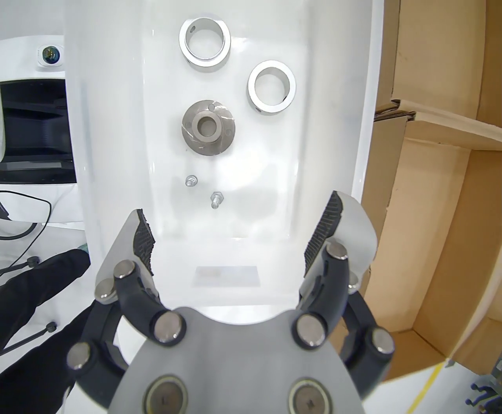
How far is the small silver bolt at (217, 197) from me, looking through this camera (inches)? about 8.6in
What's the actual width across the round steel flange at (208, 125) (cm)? about 5.5cm
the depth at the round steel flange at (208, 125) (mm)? about 186mm
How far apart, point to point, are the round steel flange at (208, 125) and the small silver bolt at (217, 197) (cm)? about 7.9cm
